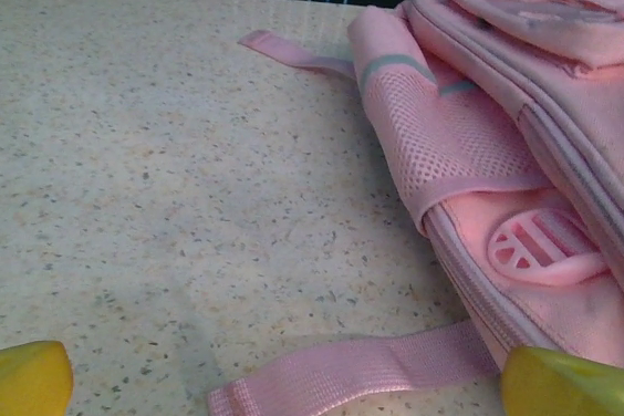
forward end effector travel left to the student bag at (544, 167) ... 99 mm
horizontal and vertical fingertip correction for the student bag at (544, 167) ... 106 mm to the right / 9 mm up
